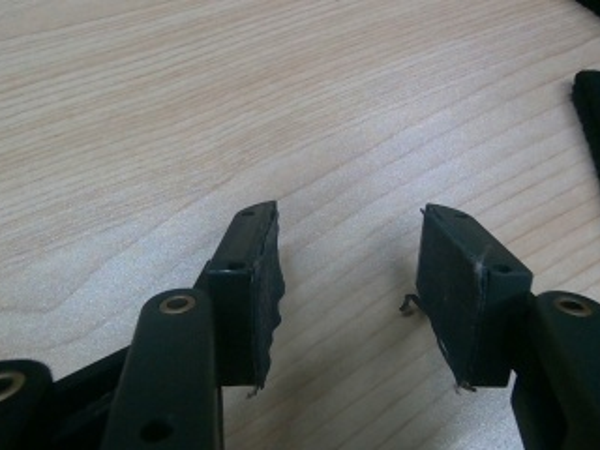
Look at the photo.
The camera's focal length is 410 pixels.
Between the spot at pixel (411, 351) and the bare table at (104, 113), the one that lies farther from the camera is the bare table at (104, 113).
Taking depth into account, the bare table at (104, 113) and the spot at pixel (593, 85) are 6.2 in apart.
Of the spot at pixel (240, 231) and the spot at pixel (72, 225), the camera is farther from the spot at pixel (72, 225).
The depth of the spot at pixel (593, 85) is 5.0 in.
